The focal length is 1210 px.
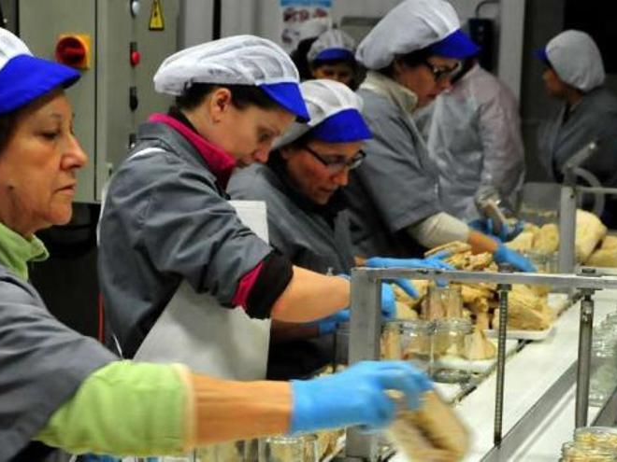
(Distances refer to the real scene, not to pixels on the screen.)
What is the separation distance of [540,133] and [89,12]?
2.74 m

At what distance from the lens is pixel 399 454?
1.91 meters

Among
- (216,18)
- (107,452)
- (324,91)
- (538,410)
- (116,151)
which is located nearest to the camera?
(107,452)

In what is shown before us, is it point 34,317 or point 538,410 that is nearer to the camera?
point 34,317

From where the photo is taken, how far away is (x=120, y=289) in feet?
7.21

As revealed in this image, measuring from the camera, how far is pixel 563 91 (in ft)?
17.6

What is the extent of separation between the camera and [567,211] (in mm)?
3403

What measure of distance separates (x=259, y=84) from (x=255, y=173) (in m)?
0.38

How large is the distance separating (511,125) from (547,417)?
3538 mm

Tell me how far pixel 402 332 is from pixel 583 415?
1.20 feet

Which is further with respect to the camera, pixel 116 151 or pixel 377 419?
pixel 116 151

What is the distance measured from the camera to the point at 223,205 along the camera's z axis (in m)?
2.11

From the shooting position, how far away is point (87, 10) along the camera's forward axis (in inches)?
153

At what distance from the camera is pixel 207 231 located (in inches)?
81.6

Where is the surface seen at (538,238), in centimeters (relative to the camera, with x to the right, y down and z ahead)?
(69, 2, 366)

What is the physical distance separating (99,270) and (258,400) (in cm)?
105

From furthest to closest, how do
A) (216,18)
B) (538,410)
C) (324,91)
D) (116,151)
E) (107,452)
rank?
(216,18) → (116,151) → (324,91) → (538,410) → (107,452)

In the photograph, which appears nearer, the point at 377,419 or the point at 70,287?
the point at 377,419

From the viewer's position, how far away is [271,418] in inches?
49.0

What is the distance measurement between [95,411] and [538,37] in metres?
5.34

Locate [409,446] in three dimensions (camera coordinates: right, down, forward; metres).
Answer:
(0.12, 0.25, 1.41)

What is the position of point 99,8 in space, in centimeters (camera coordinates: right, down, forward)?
(-68, -72, 391)

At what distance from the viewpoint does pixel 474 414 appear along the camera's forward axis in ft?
7.06
